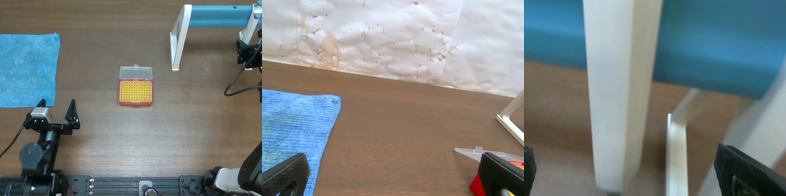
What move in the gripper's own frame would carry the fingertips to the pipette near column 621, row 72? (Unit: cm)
left 0.2 centimeters, up 4.0 centimeters and forward 0.5 centimeters
